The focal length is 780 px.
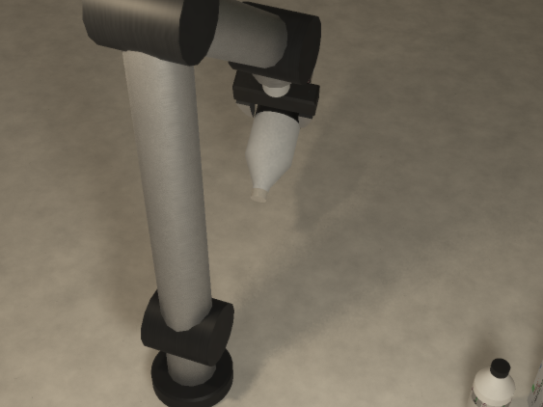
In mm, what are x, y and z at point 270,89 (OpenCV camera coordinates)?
(-1, -189, 1299)

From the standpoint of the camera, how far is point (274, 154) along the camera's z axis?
1.409m

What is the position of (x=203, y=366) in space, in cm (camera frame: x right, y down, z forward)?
(-11.1, 26.9, 129.9)

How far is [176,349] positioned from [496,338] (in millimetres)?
607

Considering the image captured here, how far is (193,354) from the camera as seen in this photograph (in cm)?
123.1

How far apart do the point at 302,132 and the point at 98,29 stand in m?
1.084

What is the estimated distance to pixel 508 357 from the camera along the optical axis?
141.2 centimetres

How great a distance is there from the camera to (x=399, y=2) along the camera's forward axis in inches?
96.60

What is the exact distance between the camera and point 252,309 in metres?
1.495

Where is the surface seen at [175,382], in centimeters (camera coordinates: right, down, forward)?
(-16.1, 30.0, 132.7)

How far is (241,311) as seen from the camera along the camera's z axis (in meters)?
1.491

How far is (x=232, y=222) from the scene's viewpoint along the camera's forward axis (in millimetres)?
1676

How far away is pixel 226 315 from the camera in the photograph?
1263 mm

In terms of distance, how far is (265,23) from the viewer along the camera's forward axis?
3.533ft
